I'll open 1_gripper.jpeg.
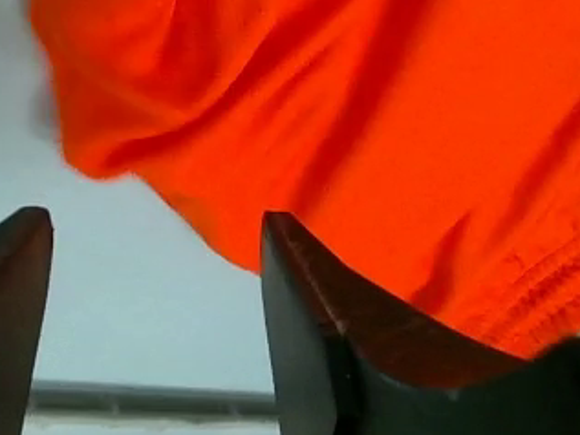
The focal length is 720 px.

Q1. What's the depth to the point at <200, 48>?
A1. approx. 22.5 cm

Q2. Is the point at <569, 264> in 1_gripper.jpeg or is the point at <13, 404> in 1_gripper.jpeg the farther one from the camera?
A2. the point at <569, 264> in 1_gripper.jpeg

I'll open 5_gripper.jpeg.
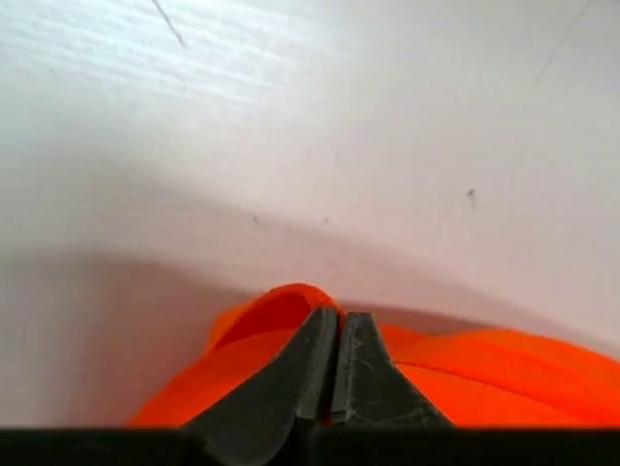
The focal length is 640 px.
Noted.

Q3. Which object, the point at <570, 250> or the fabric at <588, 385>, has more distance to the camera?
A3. the point at <570, 250>

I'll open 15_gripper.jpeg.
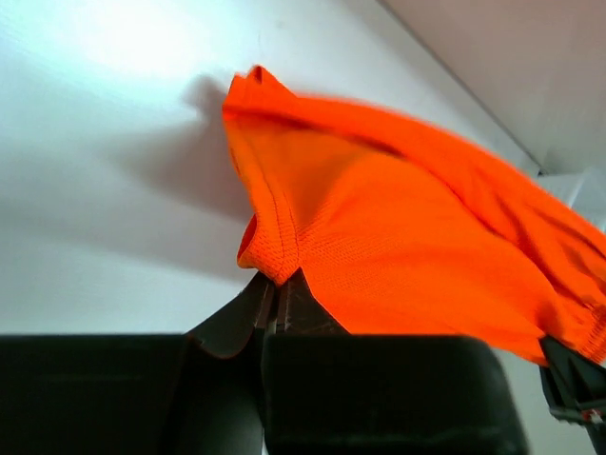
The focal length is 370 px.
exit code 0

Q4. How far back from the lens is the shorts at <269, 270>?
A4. approx. 12.9 cm

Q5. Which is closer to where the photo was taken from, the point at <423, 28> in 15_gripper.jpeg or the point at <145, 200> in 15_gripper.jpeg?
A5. the point at <145, 200> in 15_gripper.jpeg

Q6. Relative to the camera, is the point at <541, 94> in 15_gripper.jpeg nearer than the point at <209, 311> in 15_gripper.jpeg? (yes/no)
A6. no

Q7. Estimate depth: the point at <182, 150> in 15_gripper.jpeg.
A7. approx. 31.9 cm

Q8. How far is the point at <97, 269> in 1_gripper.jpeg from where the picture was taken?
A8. approx. 30.4 cm

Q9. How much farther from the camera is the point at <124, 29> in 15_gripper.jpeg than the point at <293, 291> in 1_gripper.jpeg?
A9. 16.2 cm

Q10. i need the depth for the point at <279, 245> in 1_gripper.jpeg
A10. approx. 12.4 cm

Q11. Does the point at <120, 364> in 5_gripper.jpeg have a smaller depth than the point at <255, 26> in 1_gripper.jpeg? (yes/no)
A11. no

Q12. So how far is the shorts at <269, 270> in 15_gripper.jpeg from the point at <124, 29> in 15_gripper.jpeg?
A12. approx. 24.2 cm

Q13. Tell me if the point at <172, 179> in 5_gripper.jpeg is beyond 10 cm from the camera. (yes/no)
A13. yes

